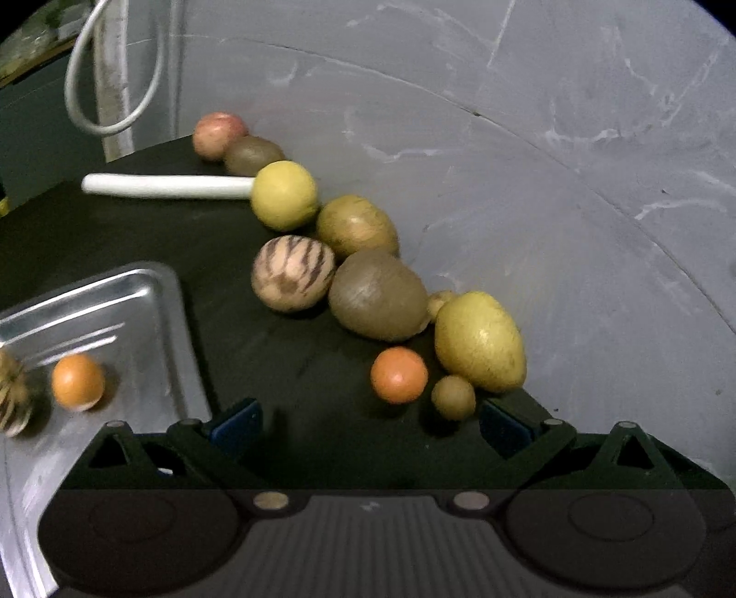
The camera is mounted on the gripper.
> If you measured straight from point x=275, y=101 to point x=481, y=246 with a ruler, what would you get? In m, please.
About 0.251 m.
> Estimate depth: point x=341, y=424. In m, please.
Maybe 0.190 m.
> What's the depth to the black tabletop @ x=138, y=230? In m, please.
The black tabletop @ x=138, y=230 sits about 0.243 m away.
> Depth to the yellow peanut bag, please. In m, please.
This image doesn't seem to have a yellow peanut bag in it.
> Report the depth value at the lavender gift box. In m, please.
No lavender gift box in view, so I can't say.
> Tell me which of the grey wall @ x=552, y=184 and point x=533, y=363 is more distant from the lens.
point x=533, y=363
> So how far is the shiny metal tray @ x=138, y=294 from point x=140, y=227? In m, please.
I'd say 0.088 m.
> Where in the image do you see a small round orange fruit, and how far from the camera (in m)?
x=399, y=375, 0.186 m
